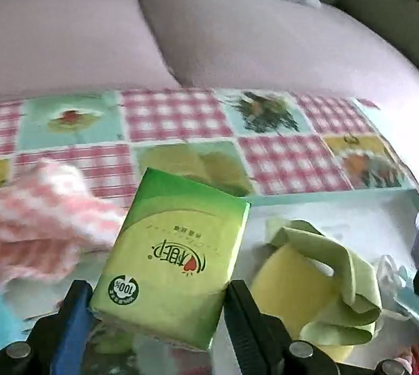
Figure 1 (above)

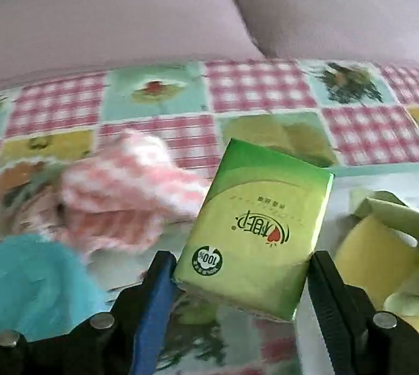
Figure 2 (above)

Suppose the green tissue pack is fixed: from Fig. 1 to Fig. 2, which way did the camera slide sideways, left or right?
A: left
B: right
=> A
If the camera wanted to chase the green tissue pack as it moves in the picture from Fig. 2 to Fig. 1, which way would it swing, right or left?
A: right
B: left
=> B
